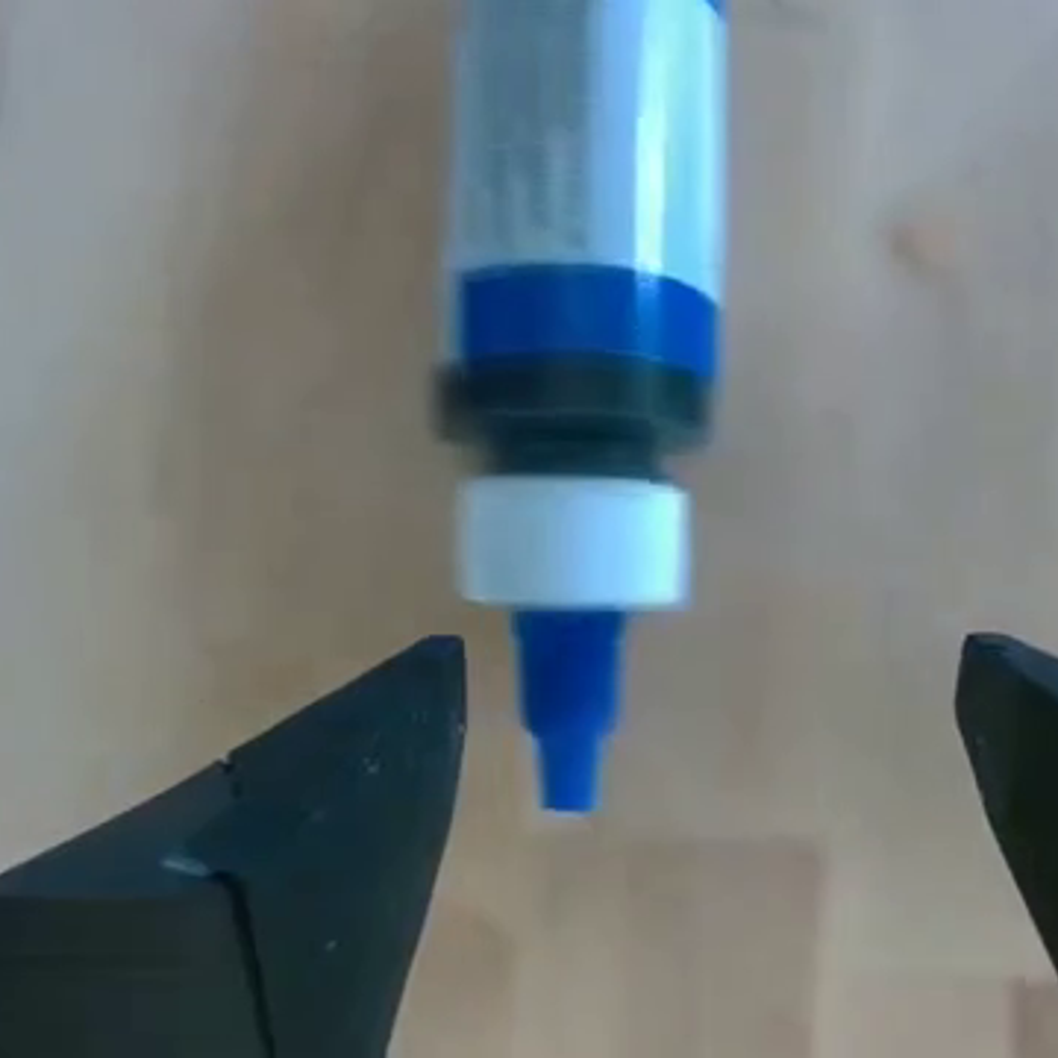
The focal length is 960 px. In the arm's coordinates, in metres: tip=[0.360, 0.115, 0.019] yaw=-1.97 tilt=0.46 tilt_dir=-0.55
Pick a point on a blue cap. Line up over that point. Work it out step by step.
Blue cap: pixel (568, 636)
Spot straight below the gripper: (706, 679)
Gap right in the image ≈ -0.019 m
Gap up in the image ≈ 0.007 m
Image right, in the arm's axes = (cos(yaw), sin(yaw)) = (cos(-1.97), sin(-1.97)) = (-0.389, -0.921)
Image up, in the arm's axes = (-sin(yaw), cos(yaw)) = (0.921, -0.389)
Move = gap right × image right + gap up × image up = -0.019 × (-0.389, -0.921) + 0.007 × (0.921, -0.389) = (0.014, 0.015) m
Goal = tip + move = (0.360, 0.115) + (0.014, 0.015) = (0.374, 0.130) m
Length of the move = √(0.014² + 0.015²) = 0.021 m
Lined up before the move (within 0.02 m)? 0.021 ≥ 0.02, so no
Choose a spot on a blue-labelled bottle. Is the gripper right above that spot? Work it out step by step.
Blue-labelled bottle: pixel (586, 74)
Spot straight below the gripper: (706, 679)
Gap right in the image ≈ -0.018 m
Gap up in the image ≈ 0.068 m
Image right, in the arm's axes = (cos(yaw), sin(yaw)) = (cos(-1.97), sin(-1.97)) = (-0.389, -0.921)
Image up, in the arm's axes = (-sin(yaw), cos(yaw)) = (0.921, -0.389)
Move = gap right × image right + gap up × image up = -0.018 × (-0.389, -0.921) + 0.068 × (0.921, -0.389) = (0.070, -0.010) m
Goal = tip + move = (0.360, 0.115) + (0.070, -0.010) = (0.430, 0.105) m
Length of the move = √(0.070² + (-0.010)²) = 0.071 m
Lined up (within 0.02 m)? 0.071 ≥ 0.02, so no
